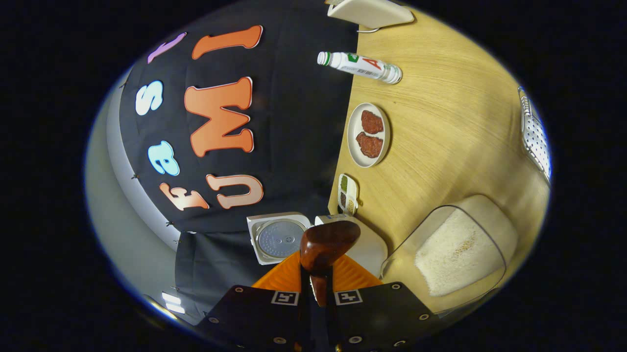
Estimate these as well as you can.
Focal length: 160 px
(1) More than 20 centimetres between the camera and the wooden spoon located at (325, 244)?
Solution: no
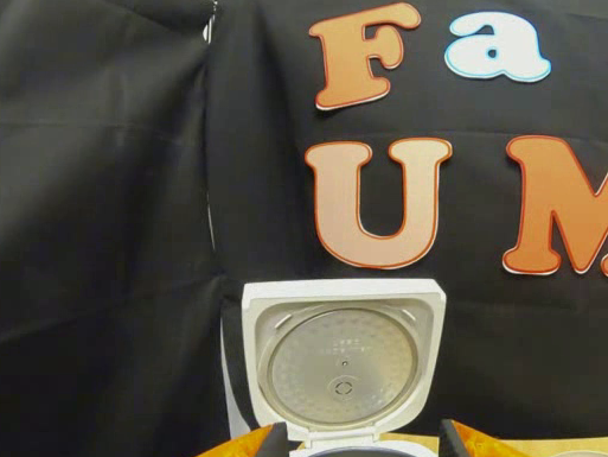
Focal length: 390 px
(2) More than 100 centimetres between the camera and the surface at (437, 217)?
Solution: no
